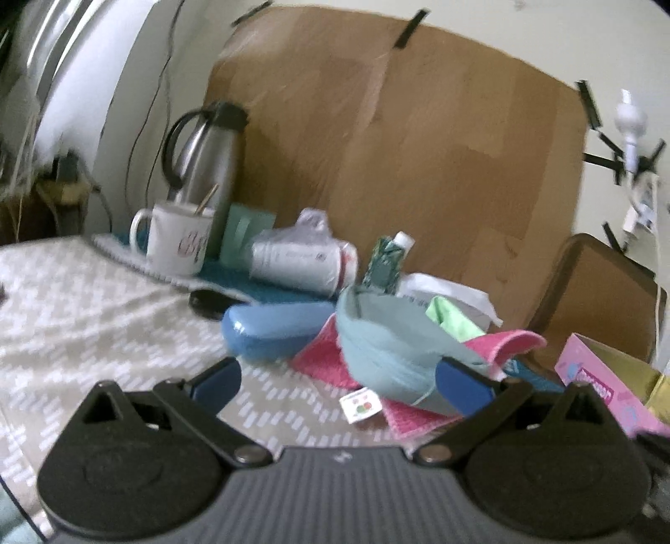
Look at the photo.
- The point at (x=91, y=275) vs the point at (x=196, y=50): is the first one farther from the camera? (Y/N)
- N
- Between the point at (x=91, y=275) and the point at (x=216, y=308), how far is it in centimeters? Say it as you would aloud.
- sixteen centimetres
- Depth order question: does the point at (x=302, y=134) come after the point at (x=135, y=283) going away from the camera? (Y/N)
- Y
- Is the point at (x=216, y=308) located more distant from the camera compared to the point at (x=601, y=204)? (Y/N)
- N
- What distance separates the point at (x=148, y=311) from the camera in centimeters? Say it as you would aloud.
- twenty-five centimetres
